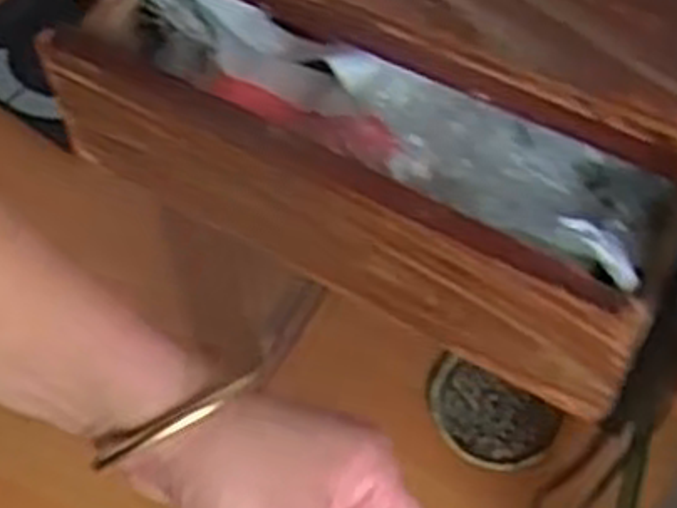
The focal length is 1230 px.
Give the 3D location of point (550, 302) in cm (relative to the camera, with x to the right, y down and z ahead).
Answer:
(10.7, 2.4, 62.3)

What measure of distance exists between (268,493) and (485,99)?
30.6cm

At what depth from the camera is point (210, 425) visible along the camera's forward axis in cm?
42.8

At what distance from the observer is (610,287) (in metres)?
0.616

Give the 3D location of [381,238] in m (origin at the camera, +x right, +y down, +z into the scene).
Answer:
(0.023, -0.008, 0.673)

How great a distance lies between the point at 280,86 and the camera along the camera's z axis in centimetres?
75.9

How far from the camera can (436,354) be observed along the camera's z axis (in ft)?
4.854

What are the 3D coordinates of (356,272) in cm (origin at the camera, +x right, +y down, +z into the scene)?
(1.1, 1.0, 71.9)

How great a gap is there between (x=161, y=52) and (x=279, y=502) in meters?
0.408

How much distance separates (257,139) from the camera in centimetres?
67.7

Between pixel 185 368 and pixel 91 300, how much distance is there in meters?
0.039

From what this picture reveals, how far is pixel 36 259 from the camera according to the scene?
42.5 cm

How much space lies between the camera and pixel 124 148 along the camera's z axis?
75.6cm

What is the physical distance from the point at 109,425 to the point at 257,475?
0.173ft

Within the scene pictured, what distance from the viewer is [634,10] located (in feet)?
2.013

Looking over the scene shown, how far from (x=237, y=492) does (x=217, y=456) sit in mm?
14

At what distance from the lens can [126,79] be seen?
2.292 ft
